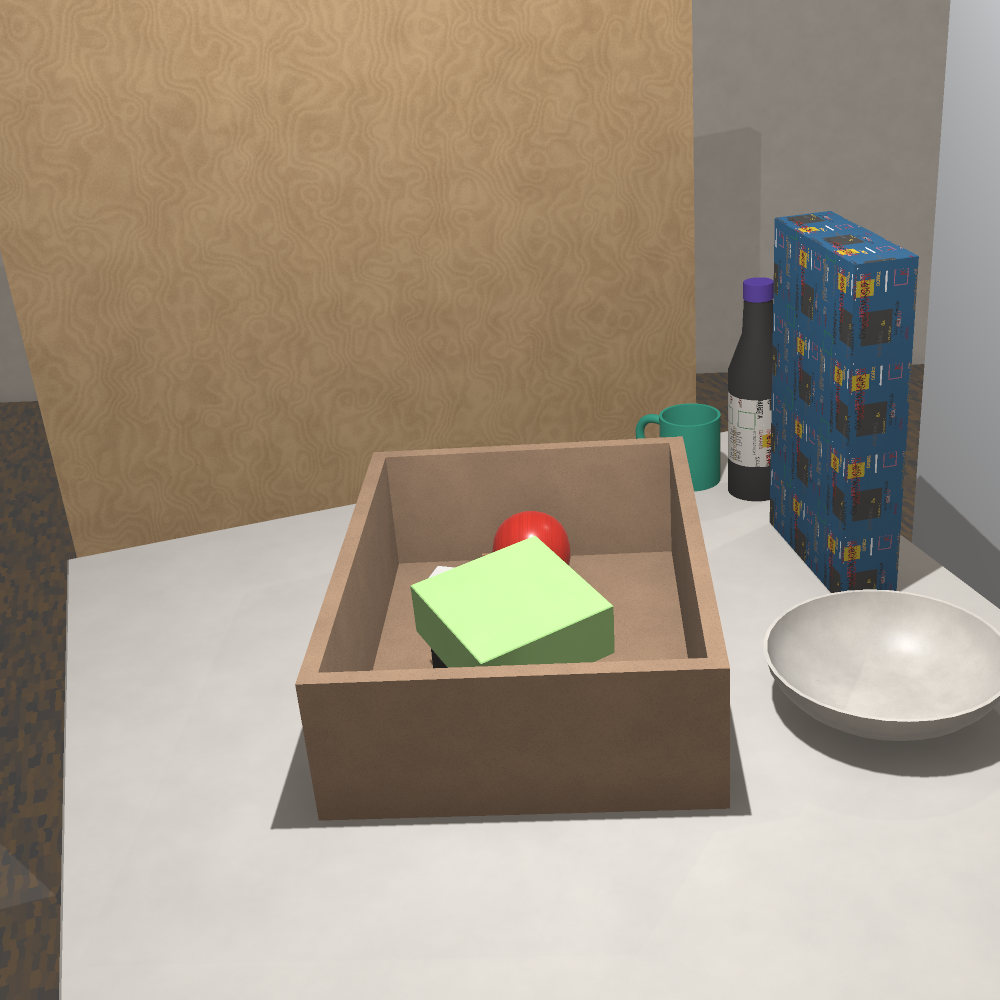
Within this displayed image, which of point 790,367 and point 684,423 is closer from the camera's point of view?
point 790,367

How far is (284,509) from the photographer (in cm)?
162.3

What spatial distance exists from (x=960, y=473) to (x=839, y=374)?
55.3 cm

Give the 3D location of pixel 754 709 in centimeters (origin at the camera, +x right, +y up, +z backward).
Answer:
(20.4, -16.8, -102.6)

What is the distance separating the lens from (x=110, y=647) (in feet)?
3.902

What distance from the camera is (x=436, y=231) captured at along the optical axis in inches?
60.48

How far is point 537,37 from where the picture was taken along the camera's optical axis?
4.852 ft

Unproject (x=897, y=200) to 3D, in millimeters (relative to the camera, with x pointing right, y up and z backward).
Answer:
(1217, 917, -3920)

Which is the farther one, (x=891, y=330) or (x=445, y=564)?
(x=445, y=564)

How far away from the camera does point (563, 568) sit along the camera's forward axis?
39.42 inches

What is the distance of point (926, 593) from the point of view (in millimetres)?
1165

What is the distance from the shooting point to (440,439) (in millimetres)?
1647

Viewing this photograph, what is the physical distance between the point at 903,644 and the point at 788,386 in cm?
27.3

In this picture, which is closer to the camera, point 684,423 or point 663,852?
point 663,852

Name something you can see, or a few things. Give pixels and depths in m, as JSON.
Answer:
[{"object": "bottle", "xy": [751, 396], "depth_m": 1.308}]

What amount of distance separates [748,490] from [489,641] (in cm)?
51.3

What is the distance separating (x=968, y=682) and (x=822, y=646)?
0.118m

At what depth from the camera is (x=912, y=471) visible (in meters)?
3.435
